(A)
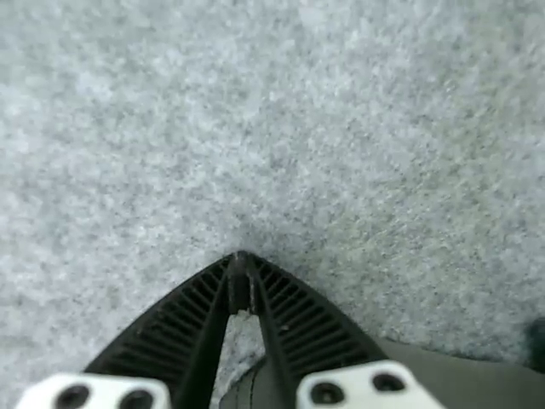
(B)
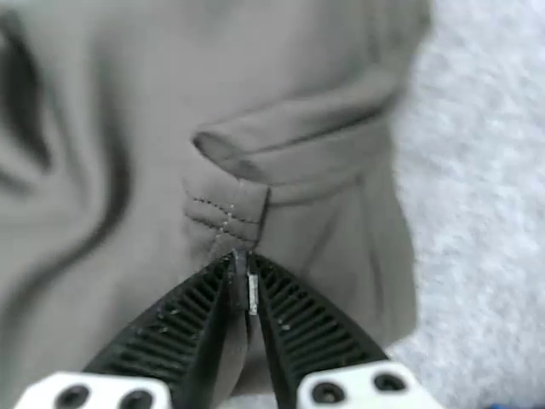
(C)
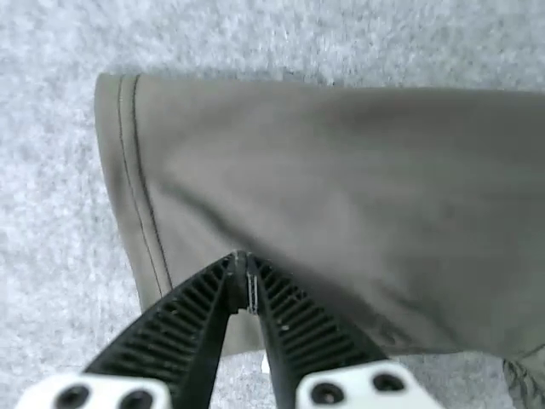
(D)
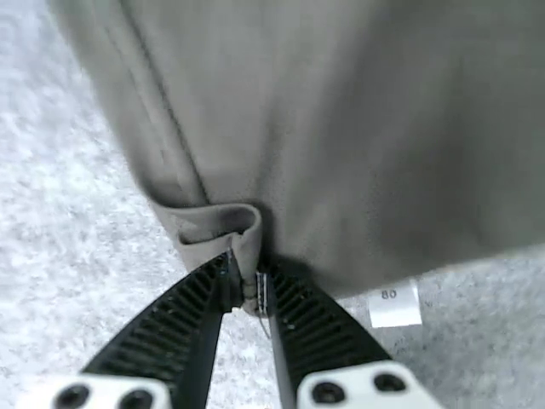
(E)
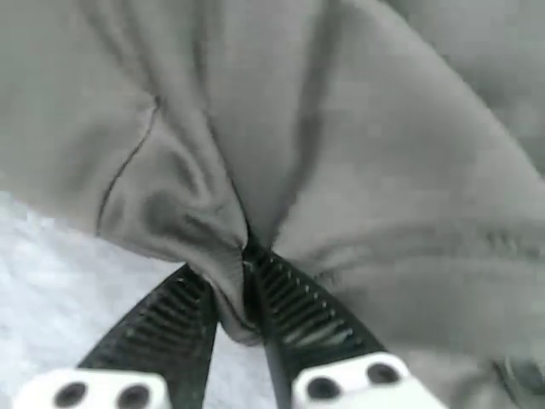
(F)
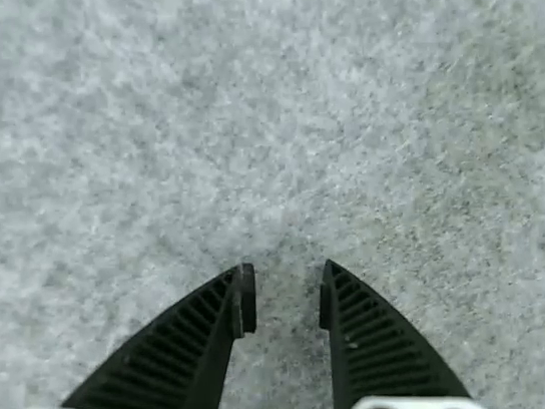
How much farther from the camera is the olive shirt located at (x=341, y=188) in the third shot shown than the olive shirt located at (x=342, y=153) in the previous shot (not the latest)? 6.4 cm
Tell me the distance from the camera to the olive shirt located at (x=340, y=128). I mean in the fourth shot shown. 12.0 cm
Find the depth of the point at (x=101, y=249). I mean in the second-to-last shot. 12.4 cm
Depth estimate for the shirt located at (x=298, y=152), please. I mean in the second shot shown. 14.3 cm
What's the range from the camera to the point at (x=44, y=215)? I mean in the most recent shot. 11.3 cm
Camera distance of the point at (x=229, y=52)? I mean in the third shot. 17.9 cm
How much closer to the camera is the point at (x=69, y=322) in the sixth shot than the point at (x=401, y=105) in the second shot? 3.8 cm
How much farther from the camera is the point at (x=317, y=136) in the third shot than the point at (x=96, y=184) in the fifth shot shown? 6.4 cm
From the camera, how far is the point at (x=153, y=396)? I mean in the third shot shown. 7.0 cm
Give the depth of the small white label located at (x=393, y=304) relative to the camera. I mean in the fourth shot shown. 16.2 cm
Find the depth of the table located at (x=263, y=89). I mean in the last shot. 11.2 cm
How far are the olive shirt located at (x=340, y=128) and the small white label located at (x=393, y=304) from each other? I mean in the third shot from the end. 8.3 cm
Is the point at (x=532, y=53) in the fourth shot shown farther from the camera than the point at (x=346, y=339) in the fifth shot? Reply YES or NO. YES
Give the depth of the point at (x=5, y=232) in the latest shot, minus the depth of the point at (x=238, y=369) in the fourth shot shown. -6.6 cm
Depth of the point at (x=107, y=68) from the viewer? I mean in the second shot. 14.1 cm
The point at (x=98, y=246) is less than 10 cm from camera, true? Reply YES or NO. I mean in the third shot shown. NO
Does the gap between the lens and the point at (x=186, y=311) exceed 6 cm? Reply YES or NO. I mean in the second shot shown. YES
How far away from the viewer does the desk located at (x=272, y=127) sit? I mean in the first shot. 15.4 cm
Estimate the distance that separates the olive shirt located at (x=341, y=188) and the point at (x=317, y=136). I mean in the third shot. 2.5 cm
